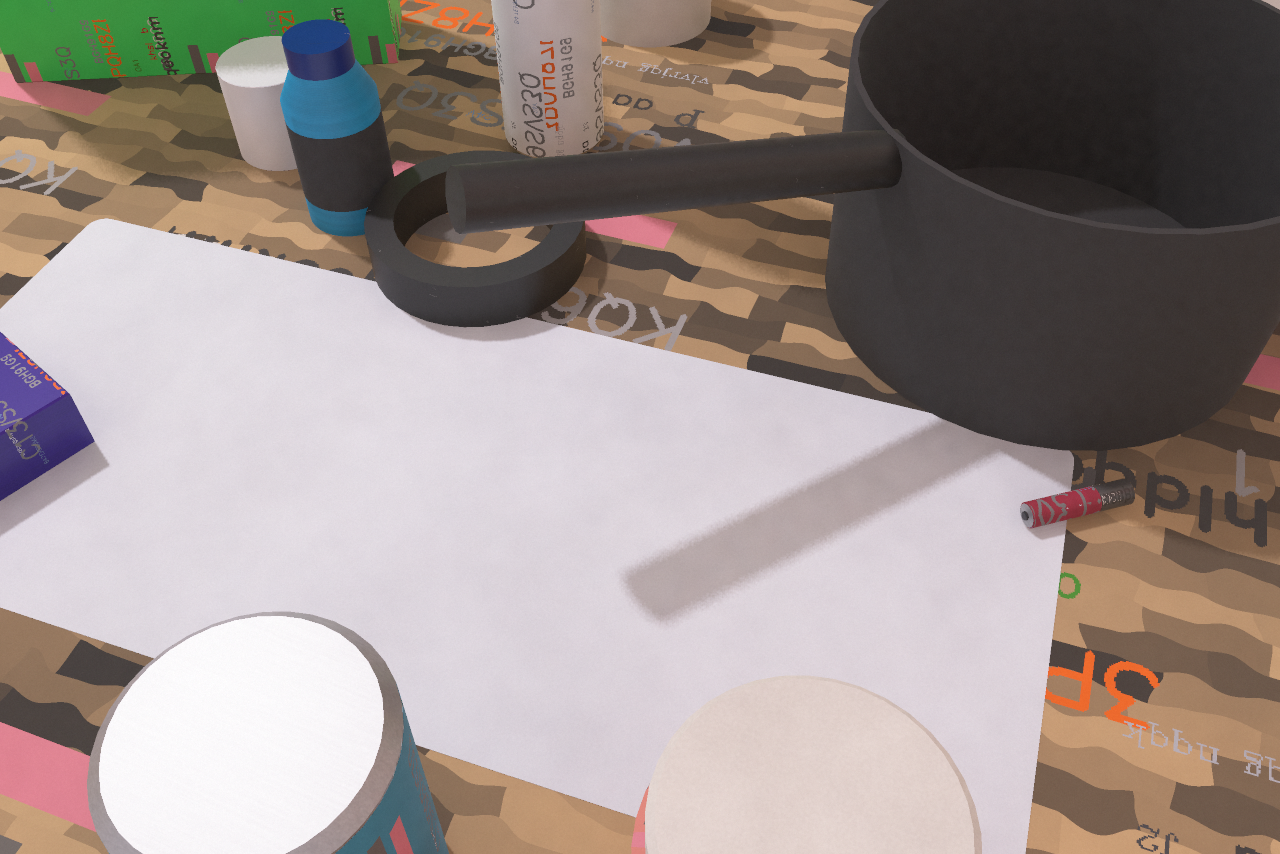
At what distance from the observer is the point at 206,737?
278 mm

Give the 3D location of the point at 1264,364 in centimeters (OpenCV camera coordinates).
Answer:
(27.5, -2.8, 51.6)

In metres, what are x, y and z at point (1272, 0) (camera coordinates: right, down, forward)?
(1.233, -0.832, 2.286)

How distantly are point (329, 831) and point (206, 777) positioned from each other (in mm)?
33

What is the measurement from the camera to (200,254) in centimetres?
56.8

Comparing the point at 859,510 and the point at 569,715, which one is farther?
the point at 859,510

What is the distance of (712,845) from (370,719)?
0.301 feet

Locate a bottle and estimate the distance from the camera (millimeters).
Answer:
[333, 126], 531 millimeters

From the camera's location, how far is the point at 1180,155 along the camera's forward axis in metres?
0.56

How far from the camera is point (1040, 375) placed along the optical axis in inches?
17.87

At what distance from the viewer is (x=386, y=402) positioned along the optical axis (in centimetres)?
50.2

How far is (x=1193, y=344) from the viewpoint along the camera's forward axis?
439 mm

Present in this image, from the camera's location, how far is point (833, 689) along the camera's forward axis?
0.26 meters

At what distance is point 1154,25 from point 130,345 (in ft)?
1.59

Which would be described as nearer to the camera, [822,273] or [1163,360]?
[1163,360]

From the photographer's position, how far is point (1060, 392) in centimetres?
45.8

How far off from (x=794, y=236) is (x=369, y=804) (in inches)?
15.02

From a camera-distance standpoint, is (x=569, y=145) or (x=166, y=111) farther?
(x=166, y=111)
